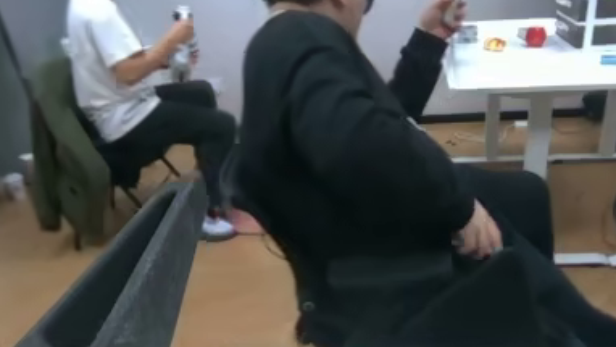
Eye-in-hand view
(1) What's the depth of pixel (108, 155) in this frame?
(A) 1.09 metres (B) 2.25 metres
Solution: (B) 2.25 metres
(2) Any idea how far pixel (611, 231) is from pixel (223, 262)?
(A) 0.77 metres (B) 1.59 metres (C) 6.80 metres (D) 3.29 metres
Solution: (B) 1.59 metres
(3) In this picture, how far from the camera is pixel (58, 110)?
(A) 5.34 metres (B) 8.40 metres (C) 3.39 metres (D) 2.16 metres
Solution: (D) 2.16 metres
(4) From the camera, how far is pixel (223, 262)?
(A) 2.16 metres (B) 4.07 metres
Solution: (A) 2.16 metres
(5) Tell me: pixel (263, 92) or pixel (54, 120), which is nearer the camera?
(A) pixel (54, 120) (B) pixel (263, 92)
Solution: (B) pixel (263, 92)
(6) Does pixel (453, 334) lie farther from the camera than pixel (611, 231)?
(A) Yes (B) No
Solution: (B) No
